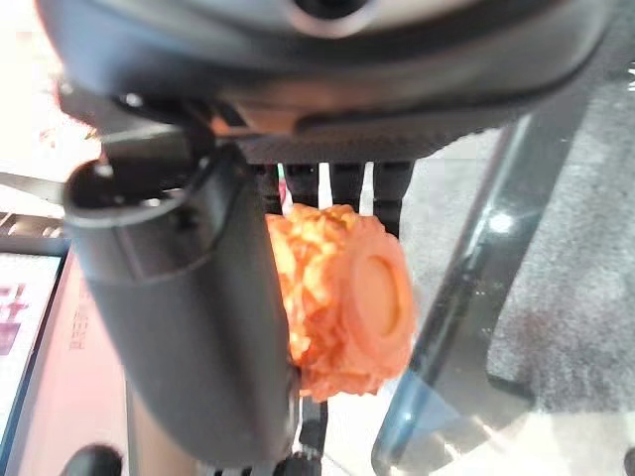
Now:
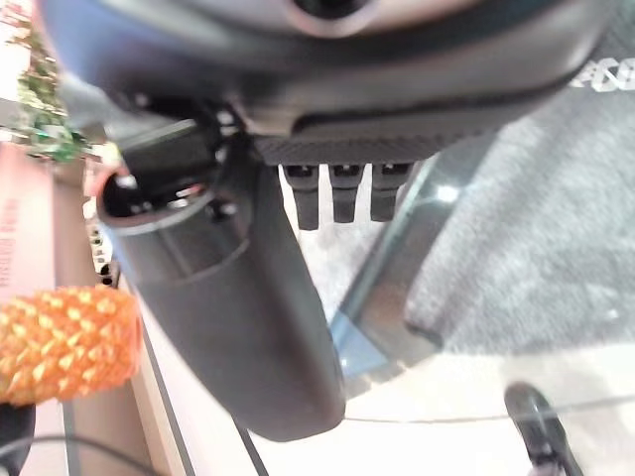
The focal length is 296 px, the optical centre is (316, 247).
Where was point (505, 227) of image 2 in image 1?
[588, 255]
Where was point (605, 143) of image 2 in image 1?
out of view
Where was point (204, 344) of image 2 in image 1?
on the gripper
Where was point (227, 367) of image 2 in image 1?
on the gripper
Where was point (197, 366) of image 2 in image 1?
on the gripper
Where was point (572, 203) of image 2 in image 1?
out of view
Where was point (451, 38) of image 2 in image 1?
on the gripper
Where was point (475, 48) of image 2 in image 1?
on the gripper
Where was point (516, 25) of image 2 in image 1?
on the gripper
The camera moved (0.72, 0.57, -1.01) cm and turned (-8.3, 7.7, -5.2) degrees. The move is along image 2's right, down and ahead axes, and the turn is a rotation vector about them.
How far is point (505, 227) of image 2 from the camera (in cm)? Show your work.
In image 1: (588, 255)
Lens distortion: small
Without the rotation = (588, 255) rotated by (8.3, -7.7, 5.2) degrees = (523, 234)
Parallax in x = 523 - 505 = 18 px
Pixels from centre = 523 - 316 = 207 px
Depth = (focal length * move right - pixels from centre * move ahead) / parallax = (296 * 0.72 - 207 * (-1.01)) / 18 = (213.12 - (-209.07)) / 18 = 422.19 / 18 = 23.5 cm
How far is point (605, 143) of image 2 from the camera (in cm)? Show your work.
In image 1: out of view, so can't triangulate
Depth ~ 18.5 cm
